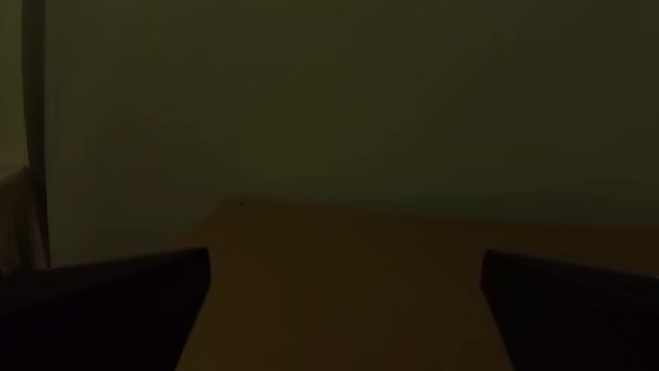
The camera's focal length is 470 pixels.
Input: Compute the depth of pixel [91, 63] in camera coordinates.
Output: 61.0 centimetres
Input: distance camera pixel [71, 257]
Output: 72.9 centimetres
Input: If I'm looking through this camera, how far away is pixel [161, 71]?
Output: 59.3 centimetres
